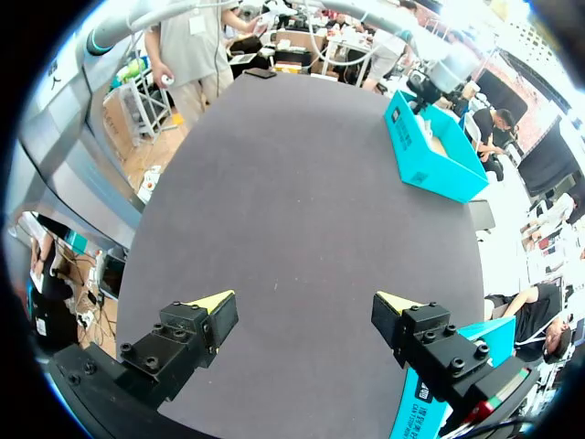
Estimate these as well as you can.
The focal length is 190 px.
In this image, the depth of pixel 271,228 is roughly 376 millimeters.
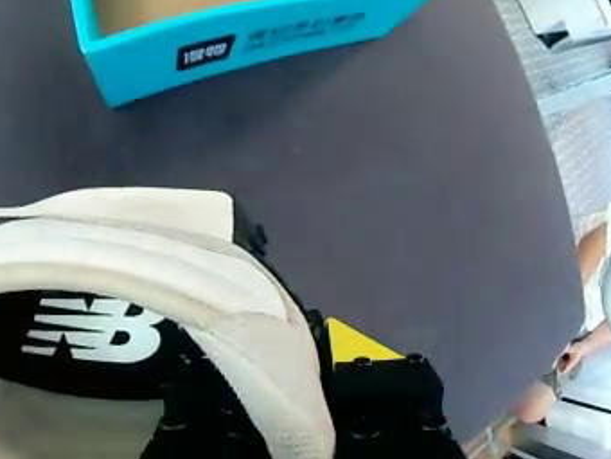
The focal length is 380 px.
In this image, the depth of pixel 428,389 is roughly 82 millimeters.
